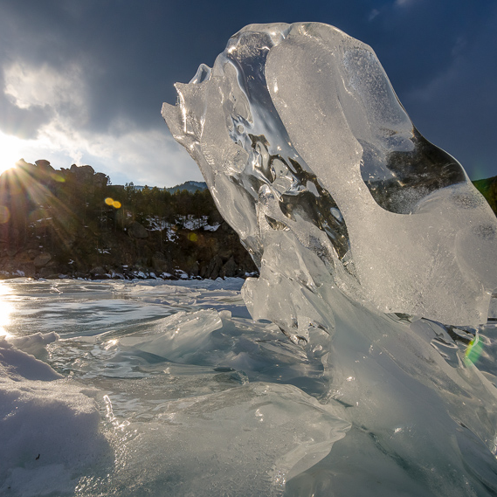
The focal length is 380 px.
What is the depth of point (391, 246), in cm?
51.7
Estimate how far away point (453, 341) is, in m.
0.546
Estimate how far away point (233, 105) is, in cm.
68.2
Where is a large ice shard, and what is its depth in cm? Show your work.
Position in the image: (355, 232)
Endpoints: (236, 37), (494, 452)
Size in pixels = √((494 − 236)² + (452 − 37)²) = 489 px
Physical size ≈ 70.0 cm
Depth = focal length × physical size / size in pixels = 380 × 70.0 / 489 = 54.4 cm
